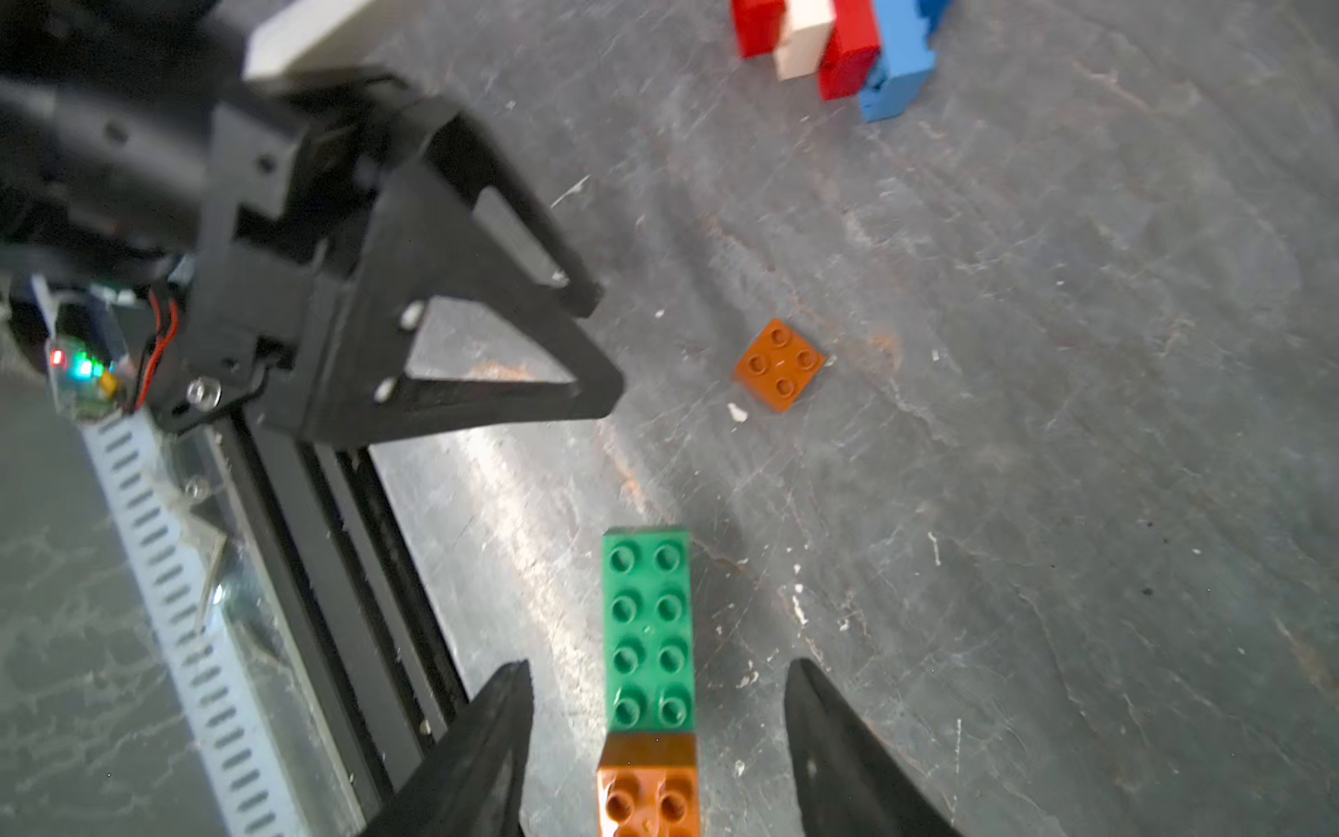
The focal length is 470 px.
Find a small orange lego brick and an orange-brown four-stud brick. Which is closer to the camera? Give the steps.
Small orange lego brick: at (778, 364), depth ≈ 22.7 cm
Orange-brown four-stud brick: at (648, 762), depth ≈ 14.7 cm
Compare the depths: 14.7 < 22.7
Answer: orange-brown four-stud brick
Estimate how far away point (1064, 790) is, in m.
0.225
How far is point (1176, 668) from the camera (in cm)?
22.5
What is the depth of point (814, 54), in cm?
24.2
